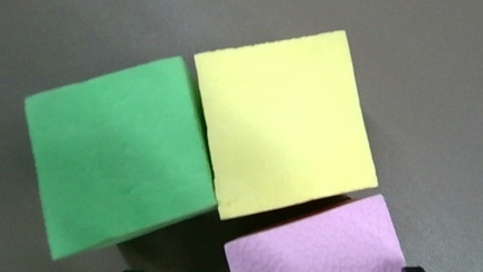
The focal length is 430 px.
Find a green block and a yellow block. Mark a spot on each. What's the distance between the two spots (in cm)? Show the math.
Green block: at (117, 138), depth ≈ 15.8 cm
Yellow block: at (282, 103), depth ≈ 16.5 cm
Difference in the image plane ≈ 6.1 cm
Depth difference = 16.5 - 15.8 = 0.7 cm
Total distance = √(difference in the image plane² + depth difference²) = √(6.1² + 0.7²) = 6.1 cm
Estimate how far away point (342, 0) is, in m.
0.237
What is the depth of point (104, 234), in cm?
15.2
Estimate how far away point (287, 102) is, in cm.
16.5
